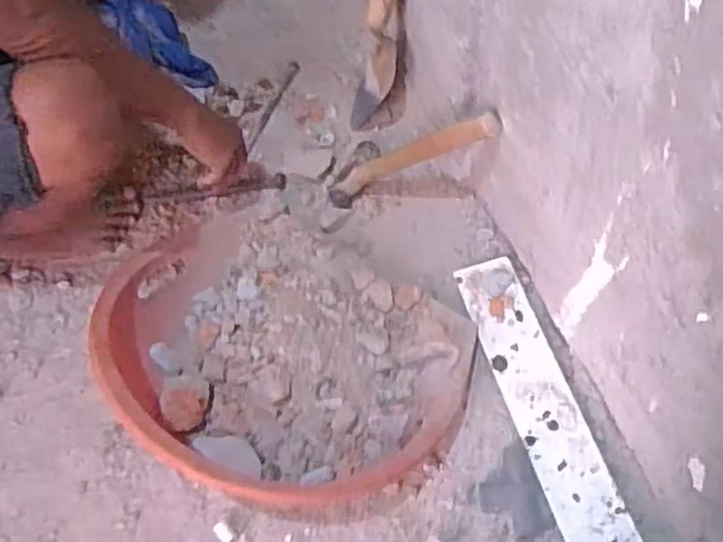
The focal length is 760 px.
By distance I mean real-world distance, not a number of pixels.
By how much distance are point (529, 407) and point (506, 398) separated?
3.2cm

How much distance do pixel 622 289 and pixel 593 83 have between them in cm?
21.9

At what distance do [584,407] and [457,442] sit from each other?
0.560ft

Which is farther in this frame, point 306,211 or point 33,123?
point 306,211

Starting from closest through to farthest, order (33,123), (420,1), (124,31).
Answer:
(33,123)
(420,1)
(124,31)

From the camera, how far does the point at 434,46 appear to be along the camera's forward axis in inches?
41.69

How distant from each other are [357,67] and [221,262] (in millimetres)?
417

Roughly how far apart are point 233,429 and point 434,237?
413 millimetres

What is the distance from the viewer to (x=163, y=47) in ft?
3.999

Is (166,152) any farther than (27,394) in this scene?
Yes

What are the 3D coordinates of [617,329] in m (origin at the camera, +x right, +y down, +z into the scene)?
(0.283, 0.065, 0.834)

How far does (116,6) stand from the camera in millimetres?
1136

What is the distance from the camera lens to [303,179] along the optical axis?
1.160 meters

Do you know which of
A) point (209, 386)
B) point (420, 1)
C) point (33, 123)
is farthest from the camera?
point (420, 1)

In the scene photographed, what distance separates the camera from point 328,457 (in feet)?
2.940

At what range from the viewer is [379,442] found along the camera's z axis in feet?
2.963

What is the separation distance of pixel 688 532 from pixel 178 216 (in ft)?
2.610

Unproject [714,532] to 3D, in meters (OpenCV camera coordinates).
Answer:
(0.368, 0.273, 0.787)

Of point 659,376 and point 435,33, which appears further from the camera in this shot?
point 435,33

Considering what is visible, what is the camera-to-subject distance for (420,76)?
1179mm

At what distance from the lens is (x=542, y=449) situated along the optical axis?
938mm

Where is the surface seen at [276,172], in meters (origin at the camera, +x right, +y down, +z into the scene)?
(-0.131, -0.153, 1.168)

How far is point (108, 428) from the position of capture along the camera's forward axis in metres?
0.986
